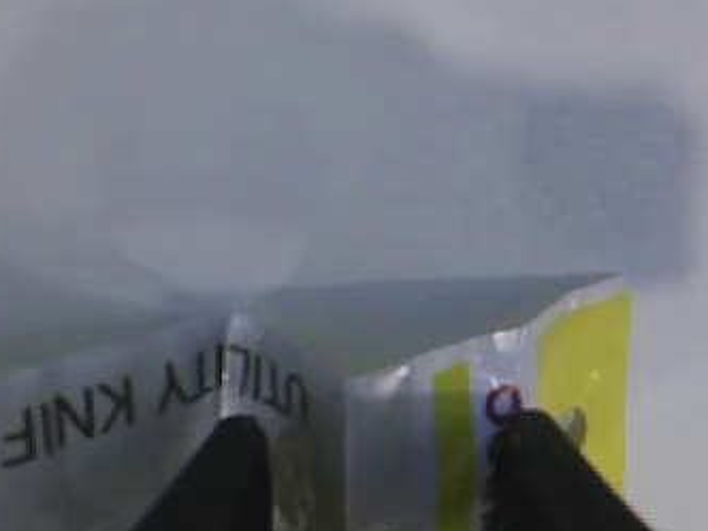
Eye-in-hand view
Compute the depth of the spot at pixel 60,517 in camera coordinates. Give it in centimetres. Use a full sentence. In camera coordinates, the spot at pixel 60,517 has a depth of 11.3 centimetres.
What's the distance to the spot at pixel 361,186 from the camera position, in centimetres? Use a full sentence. The spot at pixel 361,186 is at a depth of 12.1 centimetres.
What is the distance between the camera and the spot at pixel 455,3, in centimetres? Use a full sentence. Seen from the camera, the spot at pixel 455,3 lies at a depth of 11.6 centimetres.
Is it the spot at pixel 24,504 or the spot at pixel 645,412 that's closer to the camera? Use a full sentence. Of the spot at pixel 24,504 and the spot at pixel 645,412, the one in front from the camera's view is the spot at pixel 24,504.
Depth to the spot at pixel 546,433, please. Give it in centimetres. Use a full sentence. Seen from the camera, the spot at pixel 546,433 lies at a depth of 10.9 centimetres.
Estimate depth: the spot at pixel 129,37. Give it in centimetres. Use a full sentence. The distance from the camera to the spot at pixel 129,37 is 11.1 centimetres.
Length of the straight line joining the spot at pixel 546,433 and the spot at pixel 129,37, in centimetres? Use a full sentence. The distance separating the spot at pixel 546,433 and the spot at pixel 129,37 is roughly 6.1 centimetres.
